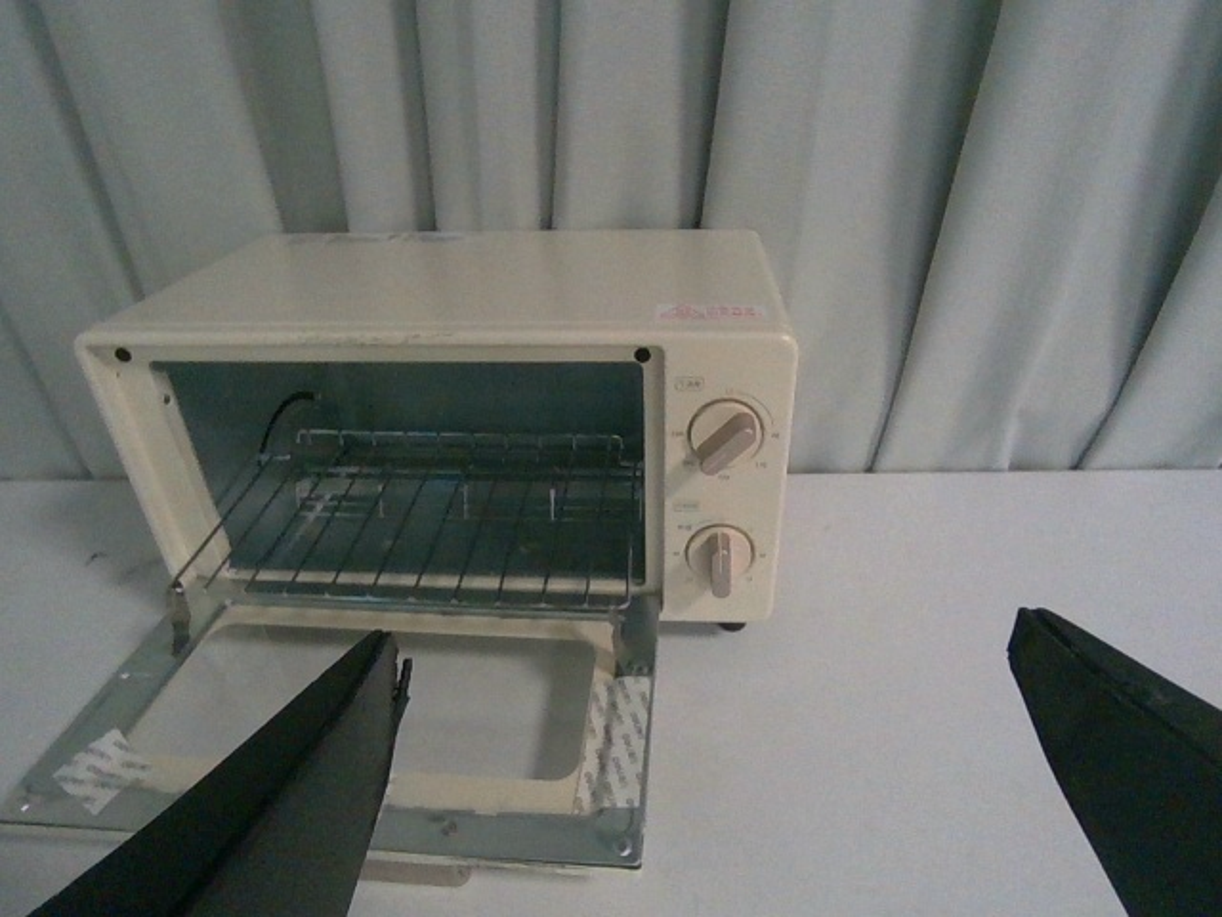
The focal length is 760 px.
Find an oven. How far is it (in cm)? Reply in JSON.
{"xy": [499, 449], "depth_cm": 57.2}
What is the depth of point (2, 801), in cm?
37.5
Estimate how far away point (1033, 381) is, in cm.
57.6
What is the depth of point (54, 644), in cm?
47.5
